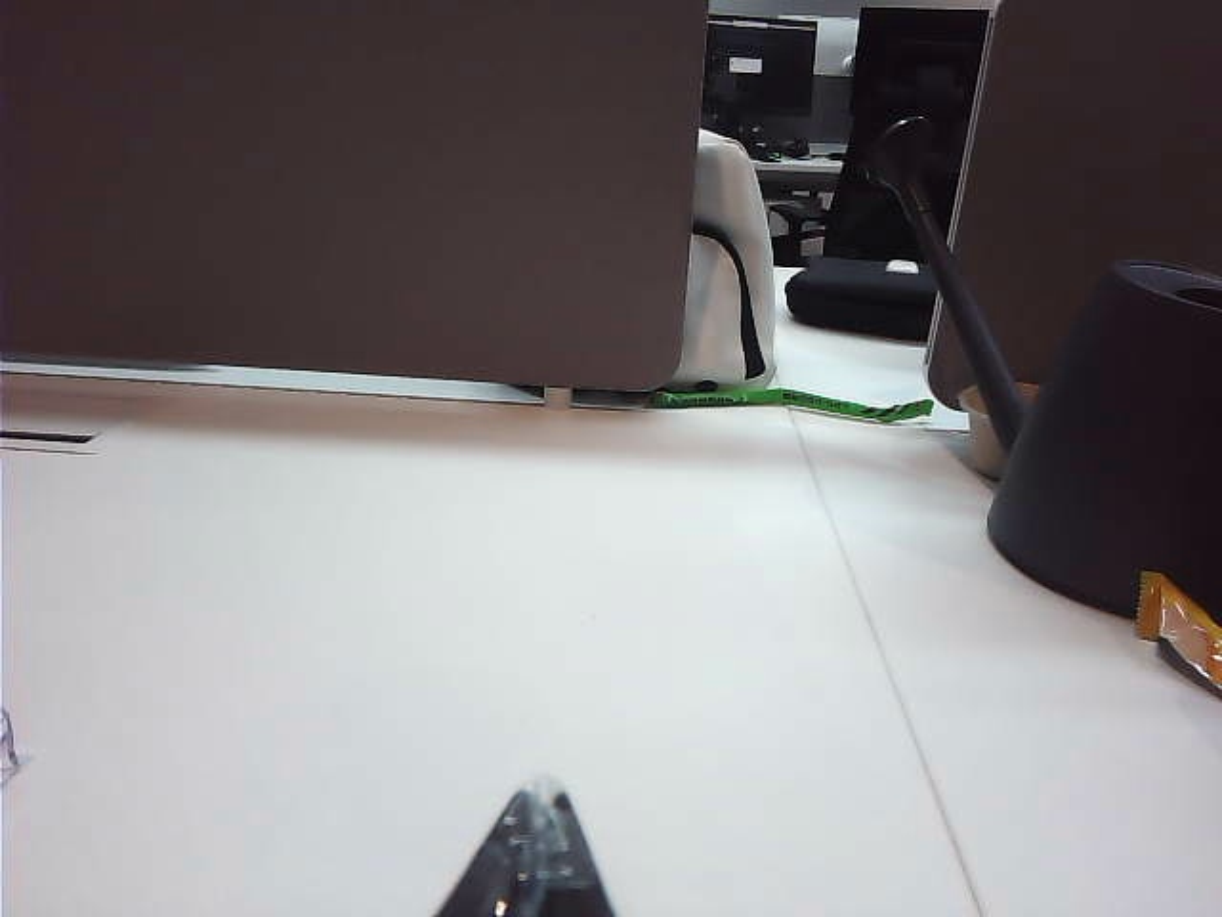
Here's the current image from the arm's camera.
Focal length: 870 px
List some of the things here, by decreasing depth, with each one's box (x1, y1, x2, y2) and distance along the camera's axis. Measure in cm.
1. black computer monitor: [703, 19, 817, 136]; 359.6 cm
2. black office chair: [768, 197, 827, 267]; 340.1 cm
3. black office chair: [787, 8, 987, 340]; 106.6 cm
4. black pouch: [785, 258, 938, 342]; 100.0 cm
5. green lanyard: [649, 388, 934, 424]; 76.6 cm
6. white bag: [670, 130, 775, 390]; 74.7 cm
7. dark brown desk divider: [0, 0, 706, 390]; 65.4 cm
8. beige paper cup: [959, 384, 1039, 480]; 63.9 cm
9. black watering can: [869, 118, 1222, 617]; 46.2 cm
10. orange snack wrapper: [1136, 571, 1222, 693]; 44.0 cm

